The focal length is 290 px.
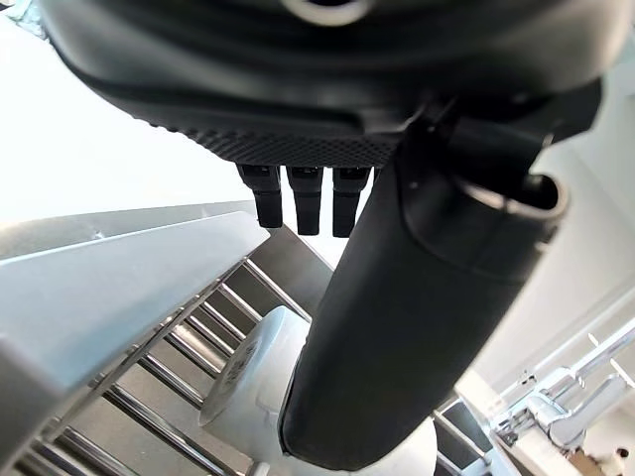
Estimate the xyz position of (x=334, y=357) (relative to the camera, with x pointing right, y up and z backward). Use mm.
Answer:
(0, -22, -63)

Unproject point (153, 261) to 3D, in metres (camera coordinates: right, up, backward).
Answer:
(-0.073, -0.003, -0.121)

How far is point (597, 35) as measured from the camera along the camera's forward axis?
1.49 inches

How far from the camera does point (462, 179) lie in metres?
0.045

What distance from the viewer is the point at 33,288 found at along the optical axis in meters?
0.075

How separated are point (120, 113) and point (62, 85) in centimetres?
5.4

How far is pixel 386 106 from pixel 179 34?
0.029 metres

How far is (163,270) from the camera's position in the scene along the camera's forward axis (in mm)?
122

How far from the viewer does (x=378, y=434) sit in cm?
7.1

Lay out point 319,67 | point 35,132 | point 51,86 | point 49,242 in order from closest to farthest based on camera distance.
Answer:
point 319,67 < point 49,242 < point 35,132 < point 51,86

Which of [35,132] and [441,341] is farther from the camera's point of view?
[35,132]

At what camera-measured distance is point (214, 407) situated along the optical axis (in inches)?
5.70

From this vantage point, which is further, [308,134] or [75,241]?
[75,241]

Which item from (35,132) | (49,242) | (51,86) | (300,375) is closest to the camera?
(300,375)

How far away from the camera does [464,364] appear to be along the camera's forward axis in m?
0.057

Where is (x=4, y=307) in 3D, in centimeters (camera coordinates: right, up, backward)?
(-7.5, -1.2, -6.6)

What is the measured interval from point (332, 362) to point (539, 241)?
0.044 m

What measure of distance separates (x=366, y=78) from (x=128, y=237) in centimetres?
11.7

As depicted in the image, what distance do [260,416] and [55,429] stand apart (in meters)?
0.086

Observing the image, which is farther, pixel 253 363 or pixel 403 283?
pixel 253 363

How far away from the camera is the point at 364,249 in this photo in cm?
5.4

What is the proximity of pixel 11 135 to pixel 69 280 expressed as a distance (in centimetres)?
8.6

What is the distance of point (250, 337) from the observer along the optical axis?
0.581ft
